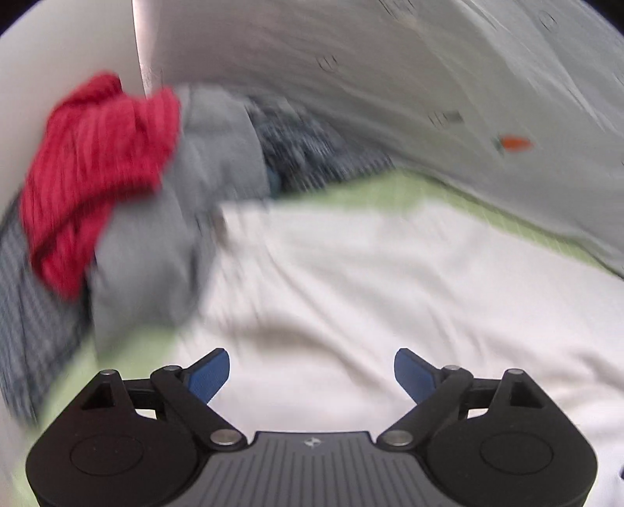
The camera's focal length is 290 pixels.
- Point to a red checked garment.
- (x=98, y=176)
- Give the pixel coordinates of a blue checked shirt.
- (x=312, y=156)
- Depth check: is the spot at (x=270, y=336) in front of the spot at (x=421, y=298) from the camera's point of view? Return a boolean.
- true
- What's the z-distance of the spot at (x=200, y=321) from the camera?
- 23.4 centimetres
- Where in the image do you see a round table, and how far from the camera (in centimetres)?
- no round table visible
